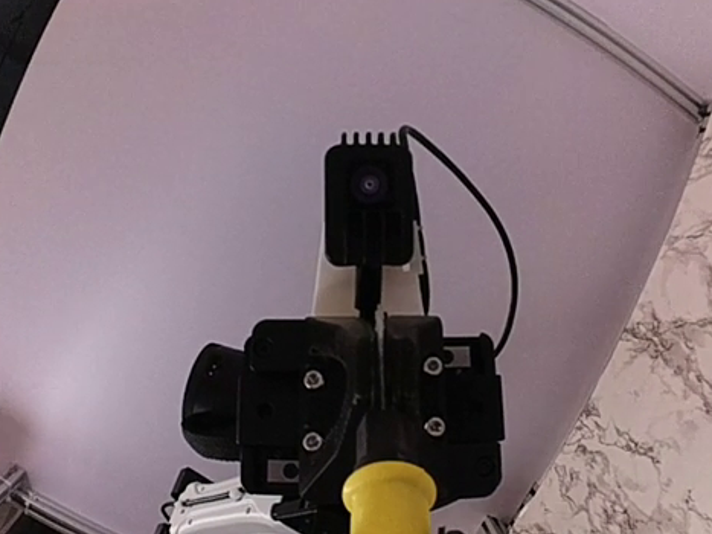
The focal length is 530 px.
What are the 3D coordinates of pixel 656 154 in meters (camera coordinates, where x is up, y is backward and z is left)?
(0.178, -0.710, -0.461)

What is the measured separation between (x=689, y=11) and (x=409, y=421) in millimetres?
678

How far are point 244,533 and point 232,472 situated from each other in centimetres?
32.4

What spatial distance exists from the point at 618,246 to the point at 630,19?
0.34 meters

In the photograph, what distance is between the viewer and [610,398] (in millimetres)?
611

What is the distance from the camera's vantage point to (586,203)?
709mm

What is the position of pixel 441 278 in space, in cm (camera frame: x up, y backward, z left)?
(-1.5, -70.4, -11.5)

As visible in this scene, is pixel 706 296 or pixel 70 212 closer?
pixel 706 296

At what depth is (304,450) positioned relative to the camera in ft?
0.56

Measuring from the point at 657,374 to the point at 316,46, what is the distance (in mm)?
604

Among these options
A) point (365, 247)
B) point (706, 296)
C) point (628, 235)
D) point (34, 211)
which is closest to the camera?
point (365, 247)

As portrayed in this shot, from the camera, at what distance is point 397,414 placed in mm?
114

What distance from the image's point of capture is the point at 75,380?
686 mm

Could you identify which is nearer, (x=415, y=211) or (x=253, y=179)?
(x=415, y=211)

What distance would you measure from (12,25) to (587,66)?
2.97 meters

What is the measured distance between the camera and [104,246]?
26.57 inches

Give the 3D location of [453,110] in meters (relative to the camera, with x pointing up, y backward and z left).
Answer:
(0.214, -0.688, -0.131)

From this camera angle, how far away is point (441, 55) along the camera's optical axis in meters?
0.68

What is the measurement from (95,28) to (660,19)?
78.5 centimetres

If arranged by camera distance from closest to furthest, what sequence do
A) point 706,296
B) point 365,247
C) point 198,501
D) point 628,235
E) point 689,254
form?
point 365,247, point 198,501, point 706,296, point 689,254, point 628,235

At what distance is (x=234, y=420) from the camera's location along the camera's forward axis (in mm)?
261

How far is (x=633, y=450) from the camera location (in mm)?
523

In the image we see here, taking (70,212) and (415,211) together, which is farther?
(70,212)
